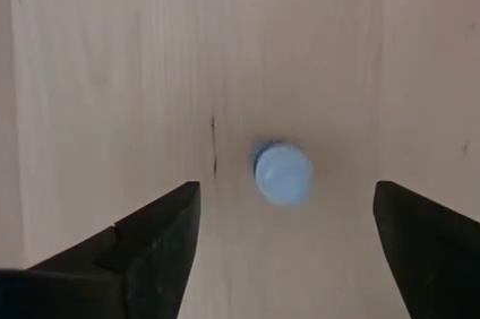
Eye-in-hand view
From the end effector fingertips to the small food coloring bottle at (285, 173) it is 7 millimetres.
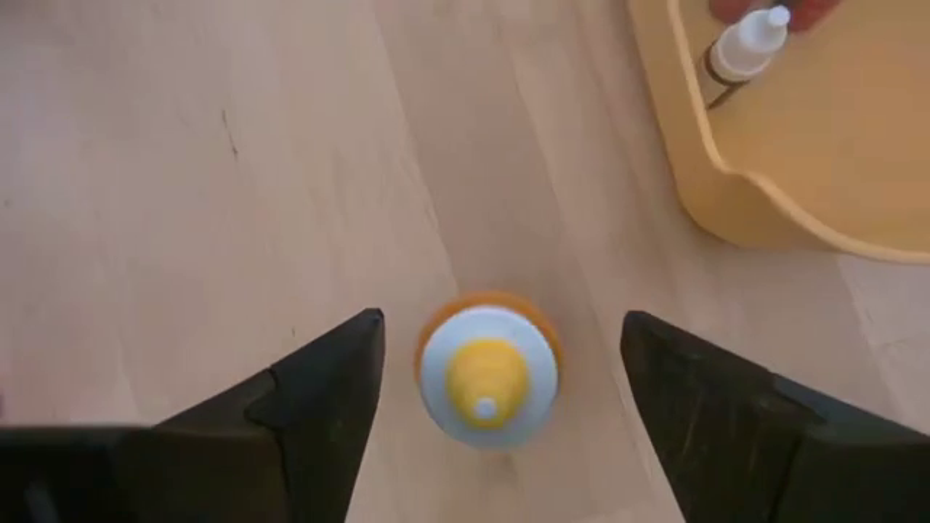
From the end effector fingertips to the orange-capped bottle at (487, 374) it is 27 millimetres.
